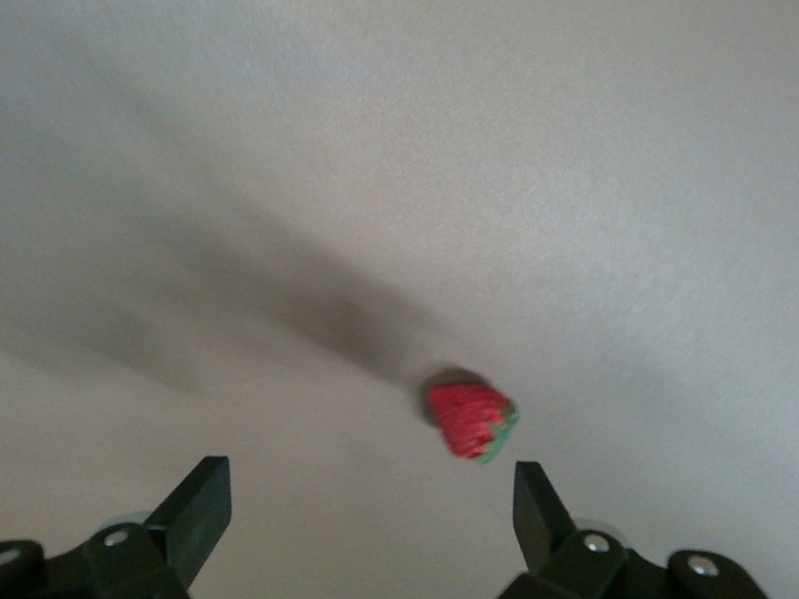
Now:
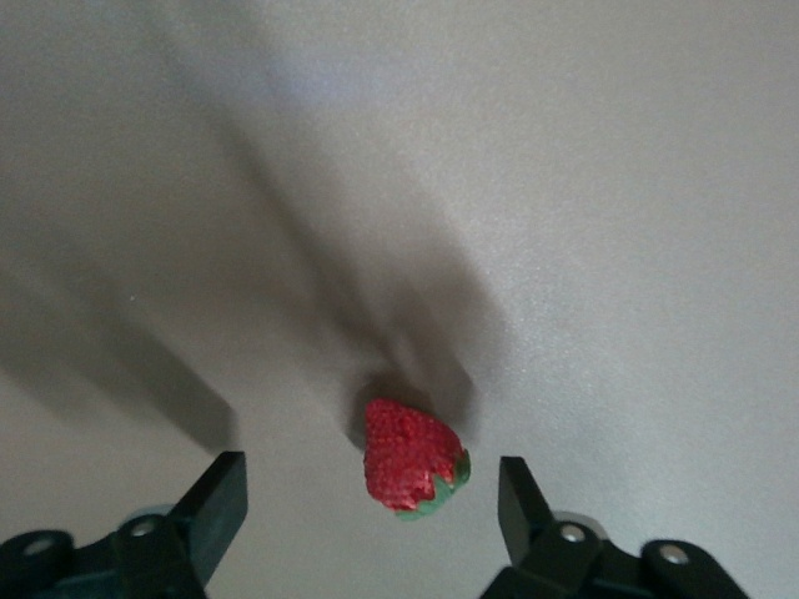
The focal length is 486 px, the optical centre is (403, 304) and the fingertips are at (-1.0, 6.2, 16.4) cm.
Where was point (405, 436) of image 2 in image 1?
[458, 405]
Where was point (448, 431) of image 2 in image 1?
[489, 389]
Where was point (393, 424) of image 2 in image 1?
[448, 400]
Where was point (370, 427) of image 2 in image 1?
[433, 409]
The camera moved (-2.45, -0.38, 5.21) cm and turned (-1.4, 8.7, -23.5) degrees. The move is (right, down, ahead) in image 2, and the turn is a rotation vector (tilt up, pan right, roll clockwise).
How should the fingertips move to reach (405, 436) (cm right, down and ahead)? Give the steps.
Same point in image 1: (458, 405)
Lens distortion: small
Without the rotation = (458, 405) rotated by (1.4, -8.7, 23.5) degrees = (344, 392)
Disparity in x = 344 - 405 = -61 px
Pixels from centre = 344 - 403 = -59 px
Depth = (focal length * move right - pixels from centre * move ahead) / disparity = (486 * (-2.45) - (-59) * 5.21) / (-61) = (-1190.7 - (-307.39)) / (-61) = -883.31 / (-61) = 14.5 cm
Right of the camera = (x - centre x) * depth / focal length = (405 - 403) * 14.5 / 486 = 0.1 cm
Down from the camera = (y - centre y) * depth / focal length = (436 - 304) * 14.5 / 486 = 3.9 cm
From the fingertips = (right, down, depth) - fingertips = (0.1, 3.9, 14.5) - (-1.0, 6.2, 16.4) = (1.1, -2.3, -1.9) cm
Between the fingers? no
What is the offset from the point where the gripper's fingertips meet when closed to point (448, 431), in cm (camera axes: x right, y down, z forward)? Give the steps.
Same point in image 1: (489, 389)
Lens distortion: small
Without the rotation = (489, 389) rotated by (1.4, -8.7, 23.5) degrees = (378, 388)
Disparity in x = 378 - 448 = -70 px
Pixels from centre = 378 - 403 = -25 px
Depth = (focal length * move right - pixels from centre * move ahead) / disparity = (486 * (-2.45) - (-25) * 5.21) / (-70) = (-1190.7 - (-130.25)) / (-70) = -1060.45 / (-70) = 15.1 cm
Right of the camera = (x - centre x) * depth / focal length = (448 - 403) * 15.1 / 486 = 1.4 cm
Down from the camera = (y - centre y) * depth / focal length = (431 - 304) * 15.1 / 486 = 3.9 cm
From the fingertips = (right, down, depth) - fingertips = (1.4, 3.9, 15.1) - (-1.0, 6.2, 16.4) = (2.4, -2.3, -1.3) cm
Between the fingers? no
